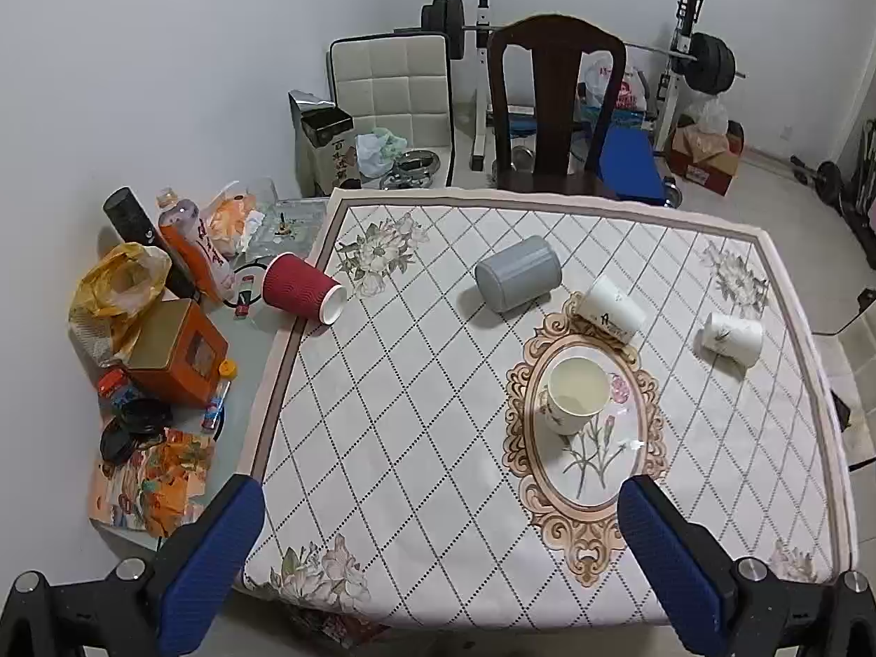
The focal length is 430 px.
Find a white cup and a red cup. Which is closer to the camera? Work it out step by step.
White cup: at (577, 390), depth ≈ 46.1 cm
Red cup: at (293, 285), depth ≈ 58.6 cm
Comparison: 46.1 < 58.6
Answer: white cup
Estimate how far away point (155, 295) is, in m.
0.518
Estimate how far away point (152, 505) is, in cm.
44.9
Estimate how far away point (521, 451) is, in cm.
51.1
